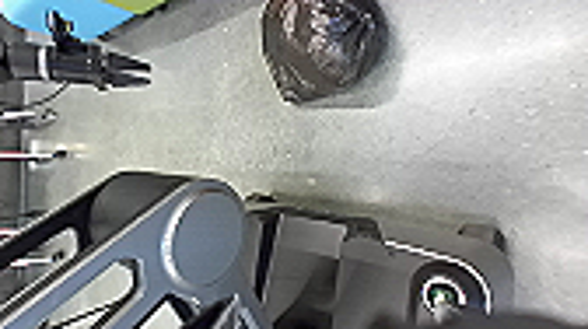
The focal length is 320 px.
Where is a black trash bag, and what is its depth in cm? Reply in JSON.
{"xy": [327, 33], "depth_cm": 69.0}
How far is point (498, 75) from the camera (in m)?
0.658
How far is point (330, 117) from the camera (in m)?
0.882
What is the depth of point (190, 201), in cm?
30.9
